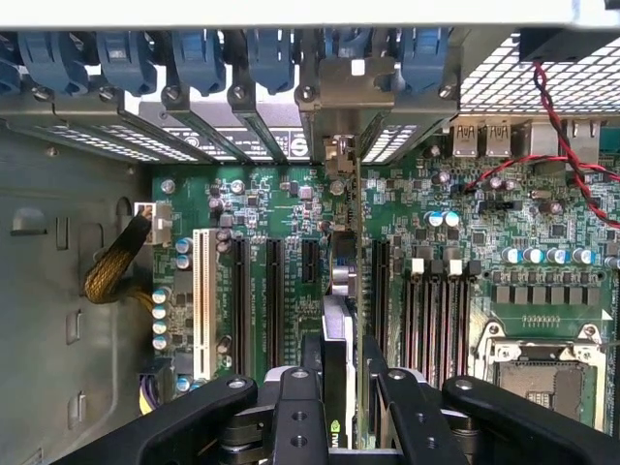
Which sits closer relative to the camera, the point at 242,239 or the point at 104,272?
the point at 104,272

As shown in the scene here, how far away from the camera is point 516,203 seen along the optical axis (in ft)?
0.717

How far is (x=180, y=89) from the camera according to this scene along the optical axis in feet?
0.375

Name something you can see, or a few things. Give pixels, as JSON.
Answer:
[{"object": "gpu", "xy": [336, 325]}]

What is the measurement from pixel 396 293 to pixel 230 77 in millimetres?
158

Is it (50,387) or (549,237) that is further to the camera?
(549,237)

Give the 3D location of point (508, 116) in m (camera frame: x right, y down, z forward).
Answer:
(0.098, -0.059, 0.186)

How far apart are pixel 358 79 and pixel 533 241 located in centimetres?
16.7

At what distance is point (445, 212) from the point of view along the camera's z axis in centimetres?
21.9

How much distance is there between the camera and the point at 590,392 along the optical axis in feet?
0.730

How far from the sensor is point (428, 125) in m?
0.129

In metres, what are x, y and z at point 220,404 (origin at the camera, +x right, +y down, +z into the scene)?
(-0.022, 0.042, 0.094)

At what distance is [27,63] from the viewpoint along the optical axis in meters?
0.102

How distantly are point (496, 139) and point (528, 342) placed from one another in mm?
117

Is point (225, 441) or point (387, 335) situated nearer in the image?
point (225, 441)

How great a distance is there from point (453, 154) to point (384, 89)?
0.361 feet

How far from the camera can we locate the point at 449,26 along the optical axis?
73 millimetres

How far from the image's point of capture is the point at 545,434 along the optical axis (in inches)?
3.23
